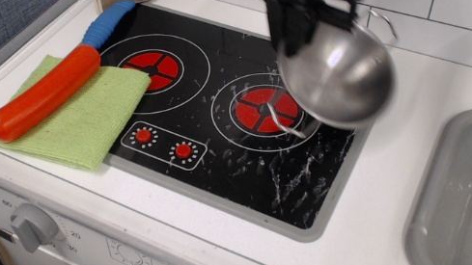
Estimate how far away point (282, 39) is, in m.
0.465
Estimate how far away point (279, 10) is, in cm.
43.9
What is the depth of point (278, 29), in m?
0.451
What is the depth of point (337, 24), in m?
0.425
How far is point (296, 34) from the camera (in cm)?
44.2
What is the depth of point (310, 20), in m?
0.430
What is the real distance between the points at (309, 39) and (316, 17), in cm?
3.6
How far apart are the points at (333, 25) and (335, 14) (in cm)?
0.9
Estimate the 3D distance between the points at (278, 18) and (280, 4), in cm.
1.2
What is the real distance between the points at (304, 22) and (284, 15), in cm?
2.5
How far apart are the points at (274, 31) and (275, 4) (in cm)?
2.5
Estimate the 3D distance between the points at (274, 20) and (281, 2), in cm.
1.7
